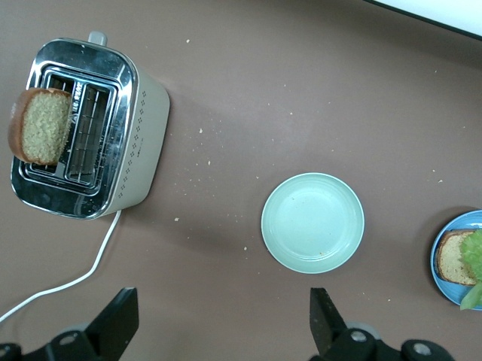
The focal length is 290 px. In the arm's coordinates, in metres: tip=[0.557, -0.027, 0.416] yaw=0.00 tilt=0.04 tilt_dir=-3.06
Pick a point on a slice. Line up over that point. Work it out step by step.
Slice: pixel (39, 128)
Spot straight below the gripper: (247, 195)
Offset right in the image ~ -0.268 m
Offset up in the image ~ 0.121 m
Image right, in the arm's axes = (cos(yaw), sin(yaw)) = (cos(0.00), sin(0.00)) = (1.000, 0.000)
Image up, in the arm's axes = (-sin(yaw), cos(yaw)) = (0.000, 1.000)
Move = offset right * image right + offset up * image up = -0.268 * (1.000, 0.000) + 0.121 * (0.000, 1.000) = (-0.268, 0.121) m
Target = tip + move = (0.557, -0.027) + (-0.268, 0.121) = (0.289, 0.094) m
Length of the move = sqrt((-0.268)**2 + 0.121**2) = 0.294 m
Lined up before the move (within 0.02 m)? 0.294 >= 0.02, so no
